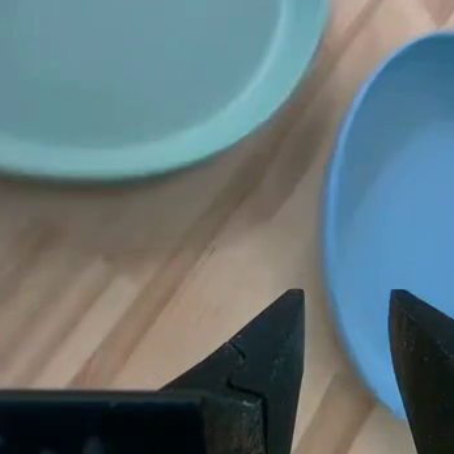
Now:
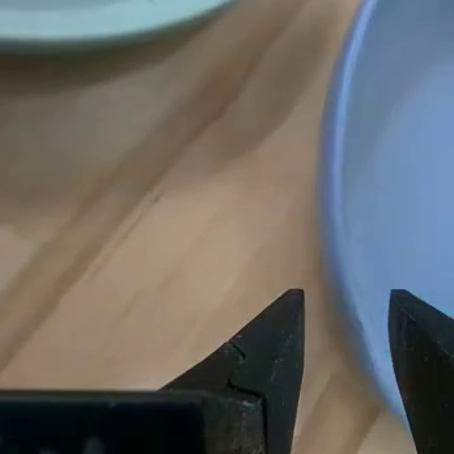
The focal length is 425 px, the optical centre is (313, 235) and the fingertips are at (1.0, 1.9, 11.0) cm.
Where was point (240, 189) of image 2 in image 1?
[266, 240]
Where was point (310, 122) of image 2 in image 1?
[313, 190]
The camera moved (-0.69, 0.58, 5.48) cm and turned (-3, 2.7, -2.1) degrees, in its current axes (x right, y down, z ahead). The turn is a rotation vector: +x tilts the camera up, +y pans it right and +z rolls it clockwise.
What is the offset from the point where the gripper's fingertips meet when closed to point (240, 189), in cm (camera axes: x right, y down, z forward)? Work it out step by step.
Same point in image 1: (266, 240)
Lens distortion: small
Corrected for the turn = (266, 240) rotated by (3, -2.7, 2.1) degrees = (246, 216)
Shift in y = 216 - 189 = 27 px
Pixels from centre = 216 - 235 = -19 px
Depth = (focal length × move down - pixels from centre × move ahead) / shift = (425 × 0.58 - (-19) × 5.48) / 27 = (246.5 - (-104.12)) / 27 = 350.62 / 27 = 13.0 cm
Right of the camera = (x - centre x) × depth / focal length = (240 - 313) × 13.0 / 425 = -2.2 cm
Down from the camera = (y - centre y) × depth / focal length = (189 - 235) × 13.0 / 425 = -1.4 cm
From the fingertips = (right, down, depth) - fingertips = (-2.2, -1.4, 13.0) - (1.0, 1.9, 11.0) = (-3.2, -3.3, 2.0) cm
Would the fingertips close on that exact spot? no
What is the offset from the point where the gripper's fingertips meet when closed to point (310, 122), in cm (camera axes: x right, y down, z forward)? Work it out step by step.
Same point in image 1: (313, 190)
Lens distortion: small
Corrected for the turn = (313, 190) rotated by (3, -2.7, 2.1) degrees = (295, 167)
Shift in y = 167 - 122 = 45 px
Pixels from centre = 167 - 235 = -68 px
Depth = (focal length × move down - pixels from centre × move ahead) / shift = (425 × 0.58 - (-68) × 5.48) / 45 = (246.5 - (-372.64)) / 45 = 619.14 / 45 = 13.8 cm
Right of the camera = (x - centre x) × depth / focal length = (310 - 313) × 13.8 / 425 = -0.1 cm
Down from the camera = (y - centre y) × depth / focal length = (122 - 235) × 13.8 / 425 = -3.7 cm
From the fingertips = (right, down, depth) - fingertips = (-0.1, -3.7, 13.8) - (1.0, 1.9, 11.0) = (-1.1, -5.6, 2.8) cm
Would the fingertips close on that exact spot? no
